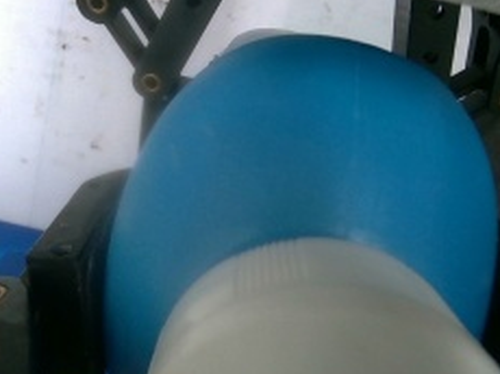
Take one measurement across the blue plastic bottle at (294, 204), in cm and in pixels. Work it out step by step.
Real size ≈ 6.2 cm
Edges: (112, 250), (485, 158)
Size in pixels = √((485 − 112)² + (250 − 158)²) = 384 px
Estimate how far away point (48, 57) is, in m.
0.35
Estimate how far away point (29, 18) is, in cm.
34.0
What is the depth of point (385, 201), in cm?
6.6
